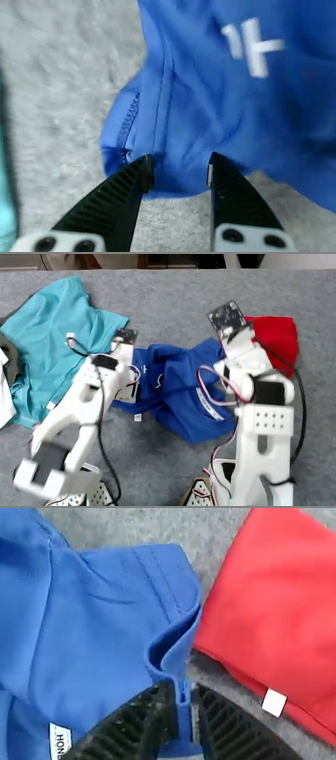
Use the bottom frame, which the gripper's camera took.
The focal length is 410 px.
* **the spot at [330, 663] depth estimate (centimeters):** 26.1
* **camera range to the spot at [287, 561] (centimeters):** 27.5
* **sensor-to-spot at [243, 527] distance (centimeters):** 28.4
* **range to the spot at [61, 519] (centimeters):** 26.9
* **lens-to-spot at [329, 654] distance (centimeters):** 26.1
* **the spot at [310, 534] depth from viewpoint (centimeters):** 28.8
